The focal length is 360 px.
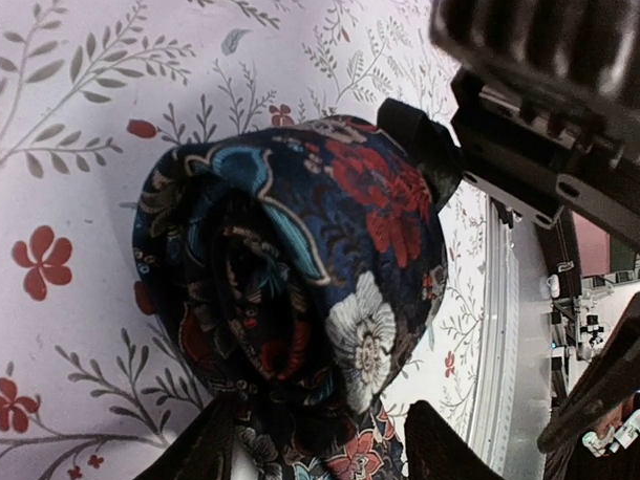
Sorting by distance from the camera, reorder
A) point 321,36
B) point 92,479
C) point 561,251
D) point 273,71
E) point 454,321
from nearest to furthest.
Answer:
point 92,479, point 273,71, point 321,36, point 454,321, point 561,251

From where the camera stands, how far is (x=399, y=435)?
16.2 cm

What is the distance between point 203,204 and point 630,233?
0.388 ft

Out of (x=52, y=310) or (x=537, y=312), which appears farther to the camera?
(x=537, y=312)

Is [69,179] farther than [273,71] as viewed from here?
No

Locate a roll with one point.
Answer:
(319, 462)

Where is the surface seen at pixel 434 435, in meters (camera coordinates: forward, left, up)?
(0.072, -0.027, -0.045)

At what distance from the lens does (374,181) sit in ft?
0.23

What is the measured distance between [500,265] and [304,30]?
0.31 meters

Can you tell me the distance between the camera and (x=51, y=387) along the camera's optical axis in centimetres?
6.3

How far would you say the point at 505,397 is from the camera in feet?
1.02

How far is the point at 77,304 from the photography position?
2.87 inches

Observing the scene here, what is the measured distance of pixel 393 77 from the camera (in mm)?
240

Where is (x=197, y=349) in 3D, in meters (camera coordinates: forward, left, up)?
(0.088, 0.032, -0.029)

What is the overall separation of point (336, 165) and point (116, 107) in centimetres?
7.1

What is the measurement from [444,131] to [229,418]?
0.421ft

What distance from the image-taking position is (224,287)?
73mm

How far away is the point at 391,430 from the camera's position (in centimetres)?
14.8
